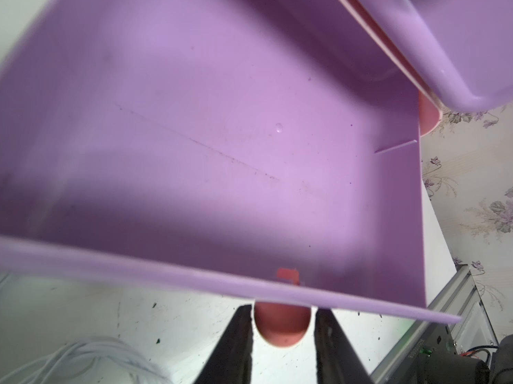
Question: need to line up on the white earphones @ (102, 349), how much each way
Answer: 10.2 centimeters left; 4.8 centimeters down

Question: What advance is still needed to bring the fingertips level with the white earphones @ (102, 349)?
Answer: ~1.4 centimeters

